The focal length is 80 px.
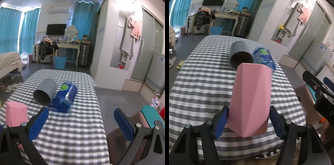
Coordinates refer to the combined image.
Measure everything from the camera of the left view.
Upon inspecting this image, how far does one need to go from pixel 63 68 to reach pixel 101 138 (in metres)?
2.140

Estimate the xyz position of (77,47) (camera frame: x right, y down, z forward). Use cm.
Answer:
(-14.2, -106.7, 220.2)

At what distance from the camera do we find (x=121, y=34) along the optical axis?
1.042m

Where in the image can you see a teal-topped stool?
[150,113]

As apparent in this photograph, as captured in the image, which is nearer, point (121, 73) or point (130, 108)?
point (130, 108)

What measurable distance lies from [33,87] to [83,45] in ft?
7.164

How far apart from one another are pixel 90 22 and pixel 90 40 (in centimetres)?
73.2

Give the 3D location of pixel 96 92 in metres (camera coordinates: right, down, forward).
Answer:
(0.238, 0.175, 1.309)

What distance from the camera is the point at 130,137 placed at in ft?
0.171

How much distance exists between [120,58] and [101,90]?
678 millimetres

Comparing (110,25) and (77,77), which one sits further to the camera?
(110,25)

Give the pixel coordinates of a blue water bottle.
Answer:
[66, 97]

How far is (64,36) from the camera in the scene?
7.844 ft

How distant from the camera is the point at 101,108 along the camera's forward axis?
3.289ft

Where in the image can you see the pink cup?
[16,114]

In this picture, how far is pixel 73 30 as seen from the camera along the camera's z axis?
2.232 m

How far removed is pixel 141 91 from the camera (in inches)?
58.86

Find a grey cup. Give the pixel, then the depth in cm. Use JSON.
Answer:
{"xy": [45, 91], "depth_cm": 23.0}

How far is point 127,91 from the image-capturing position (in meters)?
1.493

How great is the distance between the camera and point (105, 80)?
4.631ft

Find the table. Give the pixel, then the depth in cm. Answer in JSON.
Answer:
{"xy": [75, 133], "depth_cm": 18.3}

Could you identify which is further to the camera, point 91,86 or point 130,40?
point 130,40
